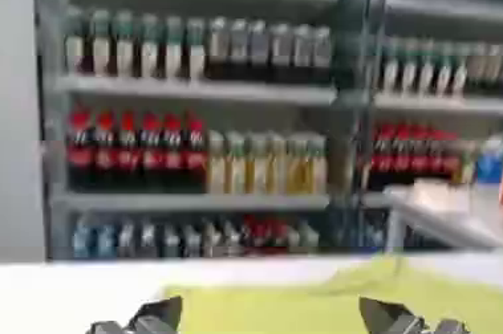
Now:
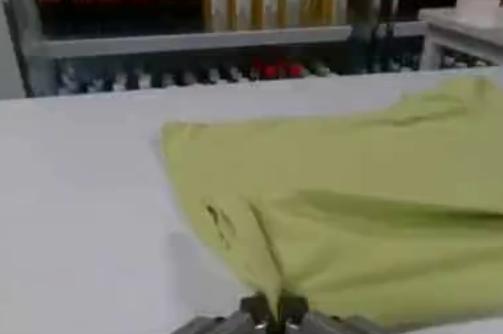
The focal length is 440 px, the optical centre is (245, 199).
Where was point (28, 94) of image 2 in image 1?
[46, 243]
